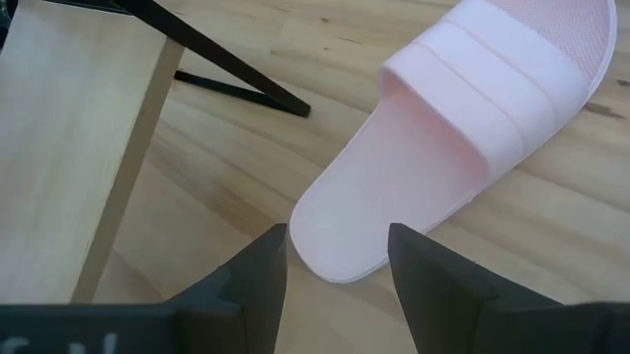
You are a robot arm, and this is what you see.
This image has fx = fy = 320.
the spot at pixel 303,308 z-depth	0.259 m
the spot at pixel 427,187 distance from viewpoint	0.204 m
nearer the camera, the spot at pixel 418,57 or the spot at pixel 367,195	the spot at pixel 418,57
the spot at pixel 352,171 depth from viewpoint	0.227 m
